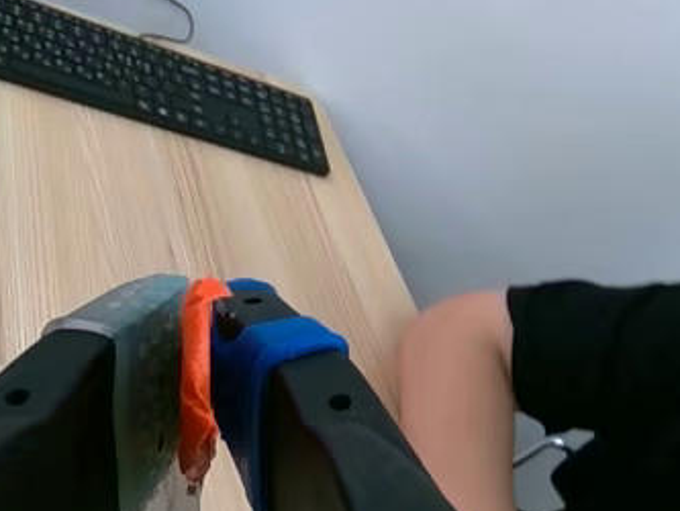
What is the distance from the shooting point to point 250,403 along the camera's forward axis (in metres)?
0.104

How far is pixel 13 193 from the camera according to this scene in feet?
1.899

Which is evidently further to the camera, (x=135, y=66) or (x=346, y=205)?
(x=346, y=205)

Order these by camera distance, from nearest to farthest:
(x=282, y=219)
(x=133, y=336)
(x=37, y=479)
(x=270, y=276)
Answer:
(x=37, y=479), (x=133, y=336), (x=270, y=276), (x=282, y=219)

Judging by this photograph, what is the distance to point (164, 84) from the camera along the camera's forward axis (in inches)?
30.14

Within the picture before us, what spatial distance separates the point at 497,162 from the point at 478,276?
14.1 cm

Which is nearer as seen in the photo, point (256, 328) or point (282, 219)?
point (256, 328)

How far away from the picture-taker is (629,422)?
1.995 feet

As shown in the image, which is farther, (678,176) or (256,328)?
(678,176)

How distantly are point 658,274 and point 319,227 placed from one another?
14.37 inches

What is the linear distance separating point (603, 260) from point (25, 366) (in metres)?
0.848

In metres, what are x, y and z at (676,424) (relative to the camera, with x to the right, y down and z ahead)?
(0.239, 0.121, 0.582)

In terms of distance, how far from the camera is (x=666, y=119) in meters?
0.798

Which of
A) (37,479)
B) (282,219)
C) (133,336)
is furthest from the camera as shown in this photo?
(282,219)

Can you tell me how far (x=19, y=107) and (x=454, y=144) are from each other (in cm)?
46.5

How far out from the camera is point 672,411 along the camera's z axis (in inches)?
23.05

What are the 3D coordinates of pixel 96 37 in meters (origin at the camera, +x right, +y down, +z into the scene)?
(-0.231, -0.206, 0.750)

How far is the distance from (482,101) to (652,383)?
0.384m

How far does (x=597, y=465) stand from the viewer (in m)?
0.659

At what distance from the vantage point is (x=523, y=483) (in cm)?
91.0

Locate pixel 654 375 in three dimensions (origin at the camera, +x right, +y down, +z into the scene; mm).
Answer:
(227, 87, 591)

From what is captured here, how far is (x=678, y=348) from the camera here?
58.8cm

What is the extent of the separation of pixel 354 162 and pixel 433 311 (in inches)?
12.82
